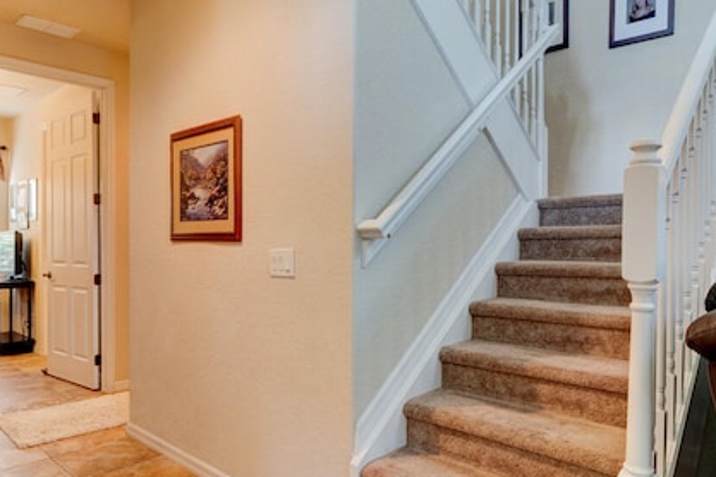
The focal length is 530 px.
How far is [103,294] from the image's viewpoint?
14.2 feet

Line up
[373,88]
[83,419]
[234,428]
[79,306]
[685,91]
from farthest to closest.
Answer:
[79,306] → [83,419] → [234,428] → [373,88] → [685,91]

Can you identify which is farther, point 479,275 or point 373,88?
point 479,275

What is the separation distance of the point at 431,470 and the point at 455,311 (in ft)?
2.41

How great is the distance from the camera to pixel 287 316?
7.21 ft

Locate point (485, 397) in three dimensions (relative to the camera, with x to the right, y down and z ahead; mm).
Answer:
(521, 647, 2107)

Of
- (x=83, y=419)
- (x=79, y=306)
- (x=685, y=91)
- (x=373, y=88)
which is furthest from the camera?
(x=79, y=306)

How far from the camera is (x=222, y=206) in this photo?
256 cm

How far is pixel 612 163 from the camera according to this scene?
332 cm

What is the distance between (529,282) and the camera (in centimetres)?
247

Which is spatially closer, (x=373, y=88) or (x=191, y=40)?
(x=373, y=88)

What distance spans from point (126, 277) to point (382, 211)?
3.12 metres

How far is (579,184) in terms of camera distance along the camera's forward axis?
3.44 metres

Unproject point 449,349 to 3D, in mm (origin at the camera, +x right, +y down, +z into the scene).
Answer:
(398, 479, 2255)

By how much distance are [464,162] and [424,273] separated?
0.58 metres

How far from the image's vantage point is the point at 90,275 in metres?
4.38

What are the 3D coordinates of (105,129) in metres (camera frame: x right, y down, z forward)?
(-1.96, -0.85, 4.36)

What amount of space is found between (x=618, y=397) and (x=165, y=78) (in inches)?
108

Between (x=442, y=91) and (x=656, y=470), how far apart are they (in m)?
1.65

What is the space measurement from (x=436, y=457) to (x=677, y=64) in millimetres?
2715

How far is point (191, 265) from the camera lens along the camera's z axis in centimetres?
280

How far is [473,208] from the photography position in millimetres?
2512

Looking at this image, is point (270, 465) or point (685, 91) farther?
point (270, 465)
